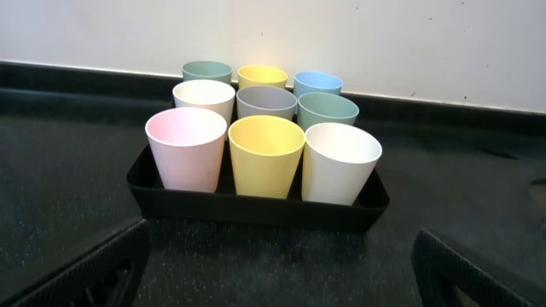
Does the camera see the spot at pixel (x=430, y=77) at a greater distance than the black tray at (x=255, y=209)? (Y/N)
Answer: Y
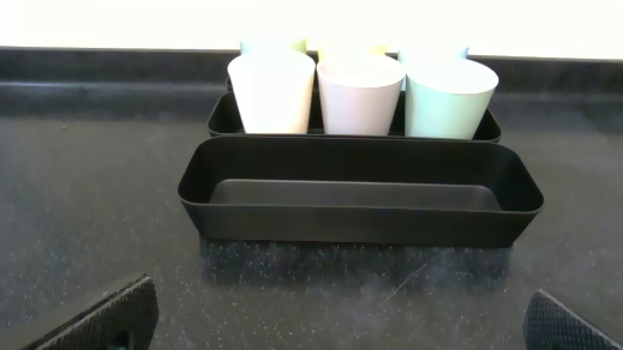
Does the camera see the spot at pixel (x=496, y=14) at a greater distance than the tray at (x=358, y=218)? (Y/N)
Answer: Y
